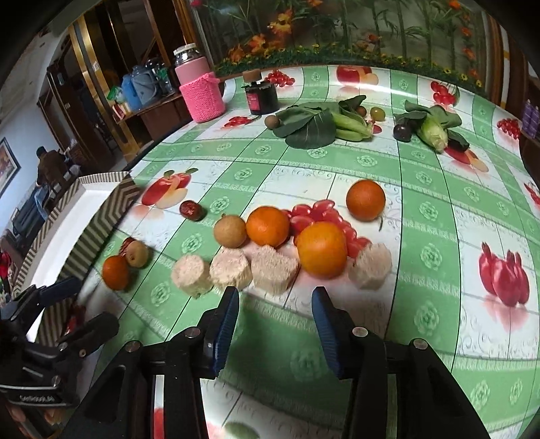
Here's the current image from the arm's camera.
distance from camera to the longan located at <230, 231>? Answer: Roughly 147 mm.
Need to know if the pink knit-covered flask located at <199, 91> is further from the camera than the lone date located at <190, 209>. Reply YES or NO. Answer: YES.
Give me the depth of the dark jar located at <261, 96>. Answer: The dark jar located at <261, 96> sits about 308 mm away.
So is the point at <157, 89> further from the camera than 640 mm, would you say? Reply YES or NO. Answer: YES.
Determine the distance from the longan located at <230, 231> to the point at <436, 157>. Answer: About 270 mm apart.
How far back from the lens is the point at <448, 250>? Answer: 123 mm from the camera.
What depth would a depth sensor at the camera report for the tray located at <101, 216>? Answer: Roughly 190 mm.
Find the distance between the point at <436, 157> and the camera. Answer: I'd say 192 mm.
